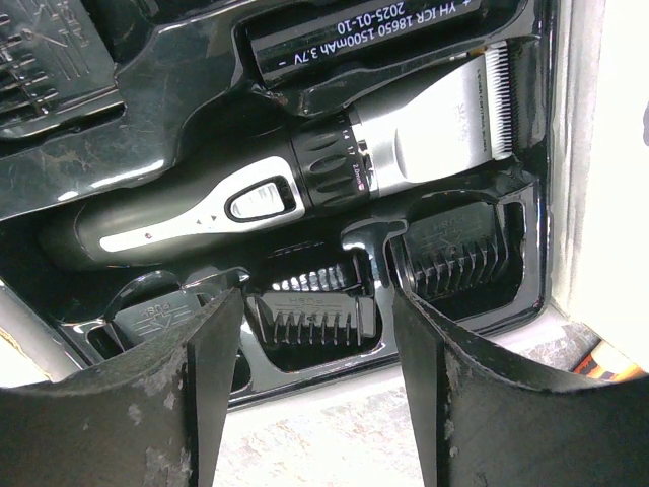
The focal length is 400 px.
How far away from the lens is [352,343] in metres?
0.169

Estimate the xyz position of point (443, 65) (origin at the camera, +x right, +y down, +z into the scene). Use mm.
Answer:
(39, -58, 127)

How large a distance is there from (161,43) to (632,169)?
0.506 ft

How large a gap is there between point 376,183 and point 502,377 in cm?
8.1

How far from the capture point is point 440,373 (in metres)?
0.094

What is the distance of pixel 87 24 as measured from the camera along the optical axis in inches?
4.25

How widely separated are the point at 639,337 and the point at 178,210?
184 millimetres

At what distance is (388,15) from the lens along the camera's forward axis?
0.108 metres

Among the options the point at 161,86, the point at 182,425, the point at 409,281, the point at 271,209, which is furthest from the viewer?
the point at 409,281

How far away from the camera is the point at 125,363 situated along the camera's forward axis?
0.270ft

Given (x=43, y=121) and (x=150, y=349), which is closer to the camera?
(x=150, y=349)

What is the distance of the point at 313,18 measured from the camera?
108mm

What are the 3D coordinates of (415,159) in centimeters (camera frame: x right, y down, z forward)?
(3.2, -2.9, 13.6)

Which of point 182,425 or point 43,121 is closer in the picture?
point 182,425

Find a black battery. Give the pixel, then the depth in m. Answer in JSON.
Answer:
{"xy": [355, 30], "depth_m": 0.109}

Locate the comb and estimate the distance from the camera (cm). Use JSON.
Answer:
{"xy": [461, 249], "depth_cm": 15.9}

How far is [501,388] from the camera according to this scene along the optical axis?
0.063m

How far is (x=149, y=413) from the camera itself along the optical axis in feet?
0.231

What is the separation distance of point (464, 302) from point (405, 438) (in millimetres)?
191

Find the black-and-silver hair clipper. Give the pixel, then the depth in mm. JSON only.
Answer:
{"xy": [304, 172], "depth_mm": 130}
